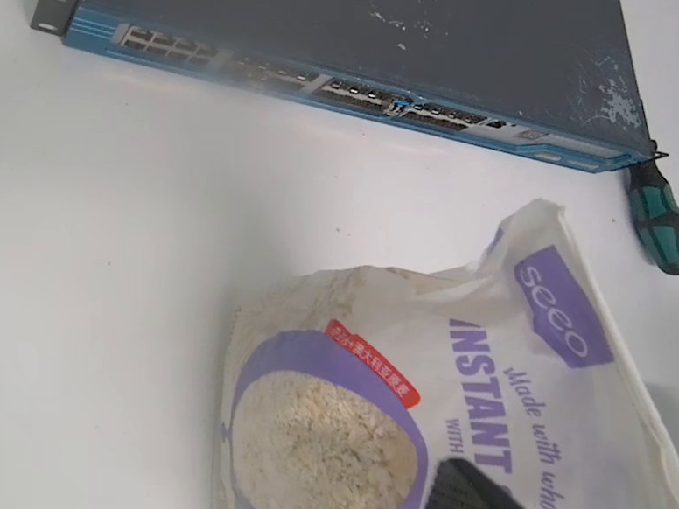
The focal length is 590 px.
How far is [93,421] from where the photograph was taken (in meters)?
0.290

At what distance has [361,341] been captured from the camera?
9.42 inches

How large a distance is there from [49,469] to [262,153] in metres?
0.210

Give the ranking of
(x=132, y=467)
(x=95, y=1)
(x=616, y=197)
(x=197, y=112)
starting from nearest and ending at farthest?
1. (x=95, y=1)
2. (x=132, y=467)
3. (x=197, y=112)
4. (x=616, y=197)

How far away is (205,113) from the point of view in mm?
356

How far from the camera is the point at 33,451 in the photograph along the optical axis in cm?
27.1

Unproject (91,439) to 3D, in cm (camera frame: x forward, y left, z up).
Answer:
(28.9, 12.3, -8.9)

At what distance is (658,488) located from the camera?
0.189 metres

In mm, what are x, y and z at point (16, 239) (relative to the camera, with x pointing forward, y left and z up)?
(276, 164, 4)

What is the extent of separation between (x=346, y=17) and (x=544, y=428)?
0.256m

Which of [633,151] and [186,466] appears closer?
[186,466]

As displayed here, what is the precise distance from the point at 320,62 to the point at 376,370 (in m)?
0.194

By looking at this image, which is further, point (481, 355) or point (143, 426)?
point (143, 426)

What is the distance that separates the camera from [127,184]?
1.041 ft

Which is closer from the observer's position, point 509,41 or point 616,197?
point 509,41

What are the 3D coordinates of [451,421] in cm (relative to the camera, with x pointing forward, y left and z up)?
(22.4, -3.2, -4.9)

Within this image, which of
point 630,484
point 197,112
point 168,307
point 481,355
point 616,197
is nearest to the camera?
point 630,484

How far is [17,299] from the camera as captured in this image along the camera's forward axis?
27.3cm

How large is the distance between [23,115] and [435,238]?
28.8 cm

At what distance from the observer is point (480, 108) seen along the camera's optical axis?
0.437 meters

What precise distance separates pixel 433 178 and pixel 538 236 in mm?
257

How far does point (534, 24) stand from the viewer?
19.06 inches

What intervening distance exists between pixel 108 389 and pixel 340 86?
0.740 feet
